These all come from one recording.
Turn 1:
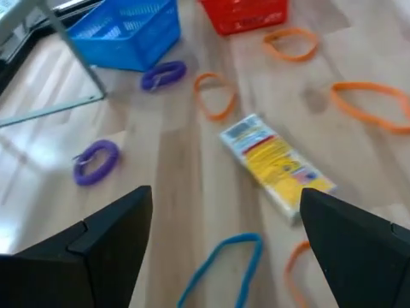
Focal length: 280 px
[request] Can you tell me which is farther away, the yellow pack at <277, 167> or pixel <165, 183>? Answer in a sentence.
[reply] That would be pixel <165, 183>.
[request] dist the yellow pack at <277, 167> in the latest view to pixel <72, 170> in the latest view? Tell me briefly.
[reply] About 218 millimeters.
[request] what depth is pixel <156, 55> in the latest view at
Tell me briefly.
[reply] Looks like 373 millimeters.
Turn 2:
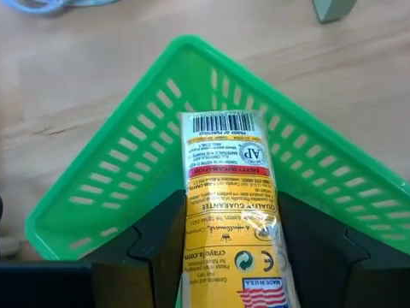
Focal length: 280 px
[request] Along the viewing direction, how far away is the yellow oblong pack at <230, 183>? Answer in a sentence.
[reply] It's 96 millimeters away.
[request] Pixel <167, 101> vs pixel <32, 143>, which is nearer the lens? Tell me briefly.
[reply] Going with pixel <167, 101>.
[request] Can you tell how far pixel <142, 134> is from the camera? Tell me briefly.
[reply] About 136 millimeters.
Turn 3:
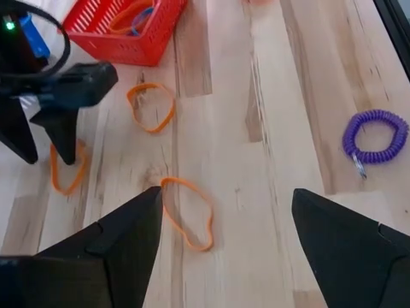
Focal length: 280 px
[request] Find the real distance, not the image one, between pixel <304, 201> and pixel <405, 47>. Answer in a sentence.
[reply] The distance is about 262 millimeters.
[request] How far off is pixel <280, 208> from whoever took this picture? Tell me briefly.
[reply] Maybe 229 millimeters.
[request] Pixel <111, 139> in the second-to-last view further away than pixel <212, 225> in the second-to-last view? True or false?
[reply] true
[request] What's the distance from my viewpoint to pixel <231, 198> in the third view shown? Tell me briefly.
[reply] Somewhere near 241 millimeters.
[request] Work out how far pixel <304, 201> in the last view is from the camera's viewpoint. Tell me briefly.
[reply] About 96 millimeters from the camera.
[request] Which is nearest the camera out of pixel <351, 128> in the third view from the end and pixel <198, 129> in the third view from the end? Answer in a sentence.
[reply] Pixel <351, 128> in the third view from the end is closer.
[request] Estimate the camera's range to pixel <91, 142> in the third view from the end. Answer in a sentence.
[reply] It's roughly 318 millimeters from the lens.
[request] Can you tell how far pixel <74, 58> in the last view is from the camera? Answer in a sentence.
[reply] It's about 362 millimeters away.
